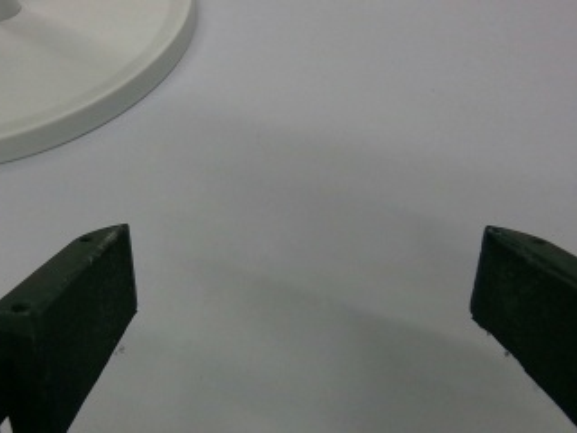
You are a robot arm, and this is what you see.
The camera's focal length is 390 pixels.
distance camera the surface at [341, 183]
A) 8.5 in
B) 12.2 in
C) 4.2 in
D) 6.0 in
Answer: D
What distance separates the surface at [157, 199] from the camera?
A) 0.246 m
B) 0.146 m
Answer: B
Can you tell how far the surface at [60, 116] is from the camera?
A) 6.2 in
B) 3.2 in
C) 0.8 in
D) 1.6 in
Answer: A
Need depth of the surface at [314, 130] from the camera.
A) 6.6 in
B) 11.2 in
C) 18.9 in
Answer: A
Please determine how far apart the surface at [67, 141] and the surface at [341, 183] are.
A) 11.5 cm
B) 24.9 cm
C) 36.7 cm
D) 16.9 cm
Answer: A
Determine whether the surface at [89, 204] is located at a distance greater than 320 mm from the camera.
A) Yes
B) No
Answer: B
